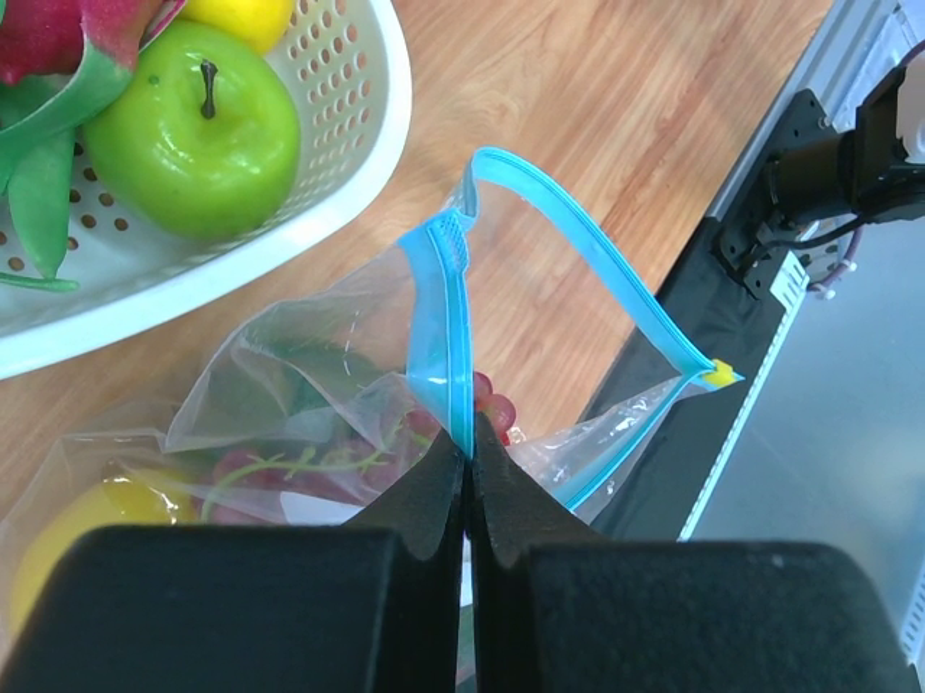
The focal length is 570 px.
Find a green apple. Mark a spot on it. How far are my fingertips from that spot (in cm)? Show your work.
Where the fingertips would meet: at (467, 428), depth ≈ 14.9 cm
Green apple: at (194, 147), depth ≈ 20.3 cm
Forward = object depth − fingertip depth = 20.3 − 14.9 = 5.4 cm
Right of the fingertips ≈ -10.0 cm
Down from the fingertips ≈ -9.4 cm
Total distance = √(forward² + right² + down²) = √(5.4² + (-10.0)² + (-9.4)²) = 14.7 cm
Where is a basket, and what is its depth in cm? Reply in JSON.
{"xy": [341, 65], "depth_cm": 24.9}
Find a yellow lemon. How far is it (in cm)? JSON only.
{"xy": [257, 22], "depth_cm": 22.7}
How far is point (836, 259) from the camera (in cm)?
51.1
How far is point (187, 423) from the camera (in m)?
0.25
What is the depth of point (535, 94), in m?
0.37
